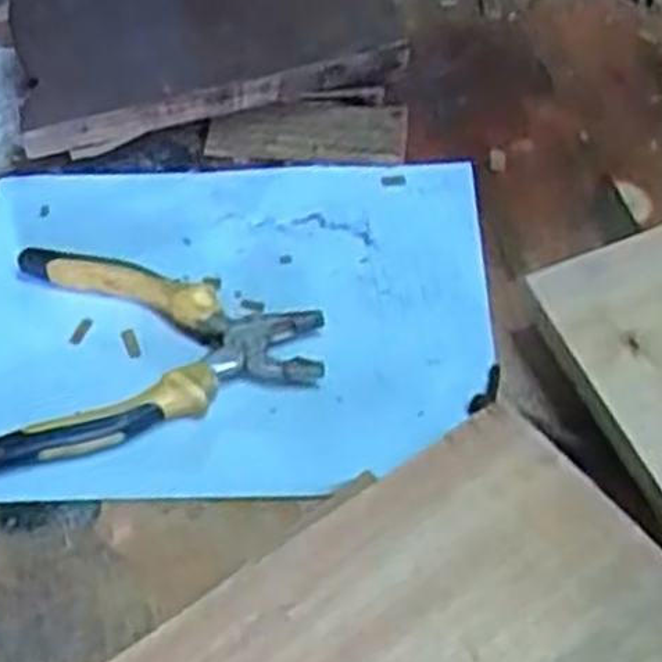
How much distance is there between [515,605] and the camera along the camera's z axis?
0.436 metres

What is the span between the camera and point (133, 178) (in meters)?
0.640

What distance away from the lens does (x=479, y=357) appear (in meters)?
0.560

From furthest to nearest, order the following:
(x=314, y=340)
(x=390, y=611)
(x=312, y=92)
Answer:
(x=312, y=92) > (x=314, y=340) > (x=390, y=611)

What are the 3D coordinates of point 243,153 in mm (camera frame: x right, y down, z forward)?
(-52, -105, 647)

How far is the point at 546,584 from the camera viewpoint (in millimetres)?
442

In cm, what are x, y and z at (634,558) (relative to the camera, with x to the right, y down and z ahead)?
(12.1, 9.1, 44.9)

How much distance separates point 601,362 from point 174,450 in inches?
8.06

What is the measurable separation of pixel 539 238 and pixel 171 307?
0.203 metres

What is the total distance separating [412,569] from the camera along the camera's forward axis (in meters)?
0.446

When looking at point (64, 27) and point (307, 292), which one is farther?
point (64, 27)

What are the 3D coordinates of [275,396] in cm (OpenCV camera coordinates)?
(-2.8, 3.3, 54.5)

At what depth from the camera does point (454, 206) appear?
24.56 inches

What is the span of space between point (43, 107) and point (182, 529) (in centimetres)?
26.3

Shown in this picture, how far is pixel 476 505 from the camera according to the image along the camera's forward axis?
1.517 feet

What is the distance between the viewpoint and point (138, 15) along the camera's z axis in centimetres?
66.1

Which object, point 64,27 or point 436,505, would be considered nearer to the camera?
point 436,505

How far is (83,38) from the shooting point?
0.645 meters

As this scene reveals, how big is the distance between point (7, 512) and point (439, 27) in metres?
0.413

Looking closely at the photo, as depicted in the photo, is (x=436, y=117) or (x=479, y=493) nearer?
(x=479, y=493)

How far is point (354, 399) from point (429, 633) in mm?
143

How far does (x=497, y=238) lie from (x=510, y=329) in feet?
0.202

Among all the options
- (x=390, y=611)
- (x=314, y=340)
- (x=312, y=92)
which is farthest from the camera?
(x=312, y=92)
